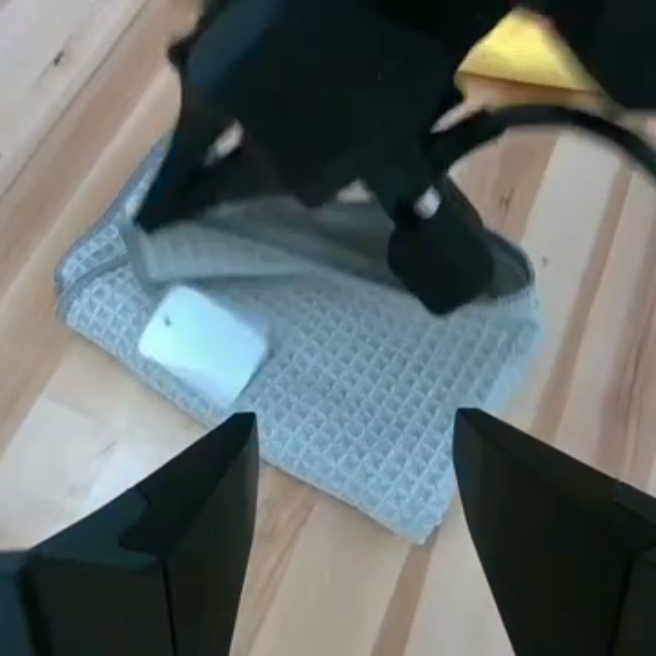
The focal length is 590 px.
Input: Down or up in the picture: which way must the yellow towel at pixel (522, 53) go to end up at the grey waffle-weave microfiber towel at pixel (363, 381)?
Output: Down
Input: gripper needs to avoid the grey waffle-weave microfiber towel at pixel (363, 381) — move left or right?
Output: Left
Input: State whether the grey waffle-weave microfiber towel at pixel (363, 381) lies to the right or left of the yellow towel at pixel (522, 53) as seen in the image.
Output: Left
